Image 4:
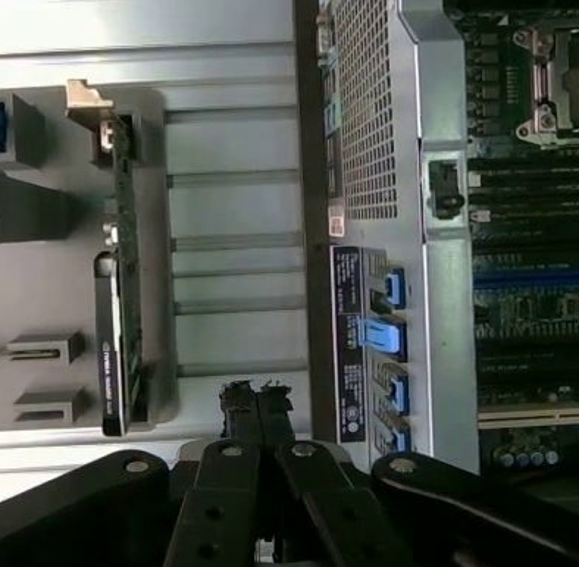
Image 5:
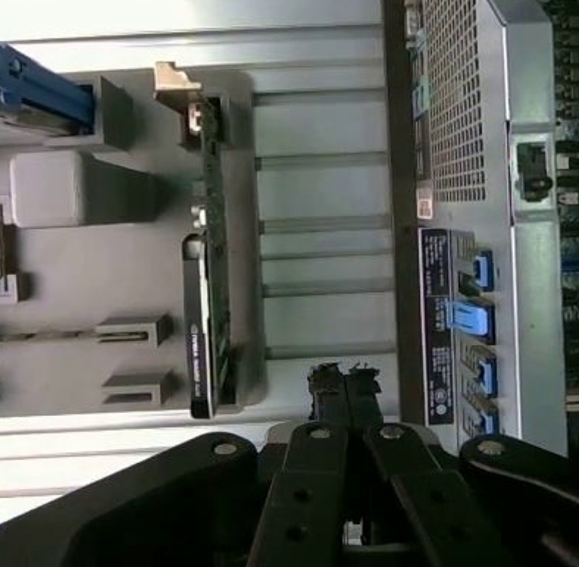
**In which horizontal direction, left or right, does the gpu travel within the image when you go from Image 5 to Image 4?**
left

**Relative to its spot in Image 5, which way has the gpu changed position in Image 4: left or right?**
left

